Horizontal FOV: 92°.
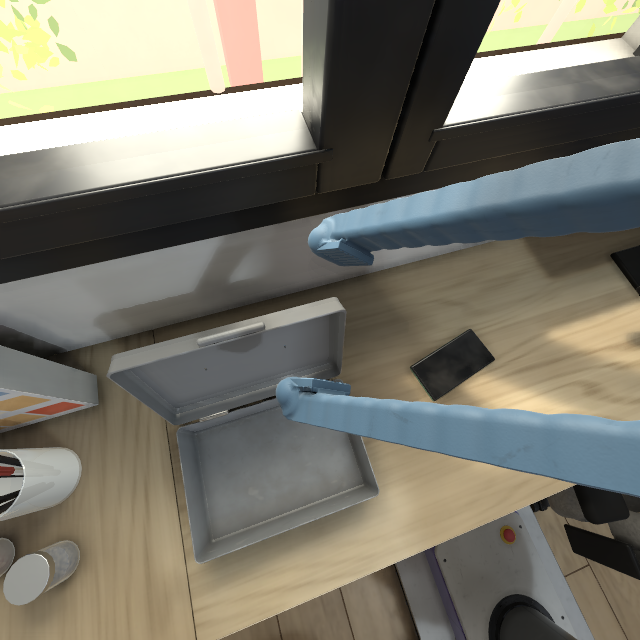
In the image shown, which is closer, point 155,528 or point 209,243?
point 209,243

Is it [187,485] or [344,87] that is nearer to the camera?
[344,87]

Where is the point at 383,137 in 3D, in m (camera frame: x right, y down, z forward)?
(0.056, -0.160, 0.269)

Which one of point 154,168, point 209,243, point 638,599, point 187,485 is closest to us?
point 154,168

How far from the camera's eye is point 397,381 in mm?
530

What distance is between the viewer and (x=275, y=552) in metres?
0.432

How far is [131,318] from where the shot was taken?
483 millimetres

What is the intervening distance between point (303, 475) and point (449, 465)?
0.761 ft

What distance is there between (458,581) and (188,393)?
959 millimetres

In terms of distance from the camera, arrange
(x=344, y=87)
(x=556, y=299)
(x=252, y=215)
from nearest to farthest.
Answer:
(x=344, y=87) < (x=252, y=215) < (x=556, y=299)

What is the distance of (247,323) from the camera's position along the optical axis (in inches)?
12.90

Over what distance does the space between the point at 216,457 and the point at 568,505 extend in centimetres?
81.3

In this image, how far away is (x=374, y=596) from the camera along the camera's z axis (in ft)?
3.375

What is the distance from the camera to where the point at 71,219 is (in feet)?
0.810

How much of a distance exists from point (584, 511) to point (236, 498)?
619mm

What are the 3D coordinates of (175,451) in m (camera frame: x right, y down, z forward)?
(-0.222, 0.202, 0.470)

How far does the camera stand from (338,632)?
0.990 metres

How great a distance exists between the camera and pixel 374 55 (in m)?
0.205

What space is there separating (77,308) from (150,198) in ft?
0.869

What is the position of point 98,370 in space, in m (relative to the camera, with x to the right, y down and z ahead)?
(-0.366, 0.083, 0.506)

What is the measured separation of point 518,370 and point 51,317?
740 mm

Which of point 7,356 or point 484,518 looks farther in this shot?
point 484,518

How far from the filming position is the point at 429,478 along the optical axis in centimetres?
47.8
